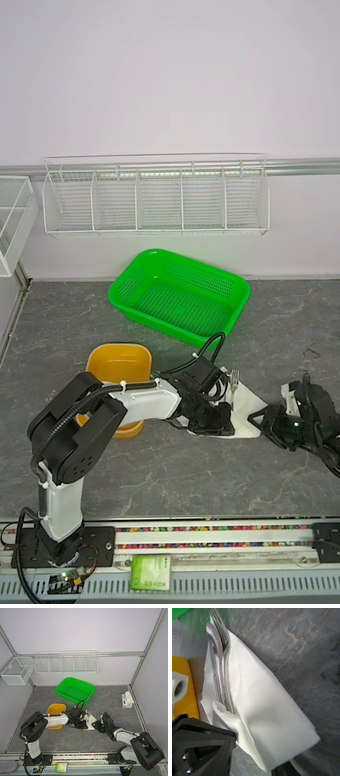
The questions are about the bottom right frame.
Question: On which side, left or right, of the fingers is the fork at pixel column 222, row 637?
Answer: Left.

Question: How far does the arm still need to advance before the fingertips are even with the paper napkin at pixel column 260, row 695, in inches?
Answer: Roughly 0.9 in.

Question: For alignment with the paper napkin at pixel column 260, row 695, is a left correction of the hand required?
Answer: No.

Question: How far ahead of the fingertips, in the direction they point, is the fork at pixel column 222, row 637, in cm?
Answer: Roughly 8.6 cm.

